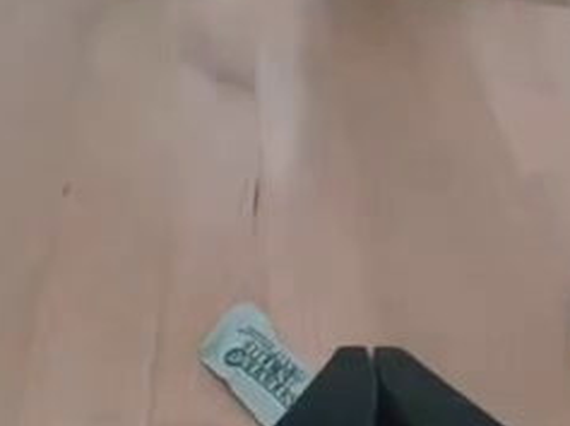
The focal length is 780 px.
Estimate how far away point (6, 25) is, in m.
0.423
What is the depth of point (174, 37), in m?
0.445
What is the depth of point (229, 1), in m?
0.481
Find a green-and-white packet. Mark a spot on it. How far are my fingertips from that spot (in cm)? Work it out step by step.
Where the fingertips would meet: pixel (366, 396), depth: about 10.9 cm
Green-and-white packet: pixel (248, 359), depth: about 30.9 cm
Forward = object depth - fingertip depth = 30.9 - 10.9 = 20.0 cm
Right of the fingertips: about -2.7 cm
Down from the fingertips: about 2.0 cm
Total distance = sqrt(forward^2 + right^2 + down^2) = sqrt(20.0^2 + (-2.7)^2 + 2.0^2) = 20.3 cm
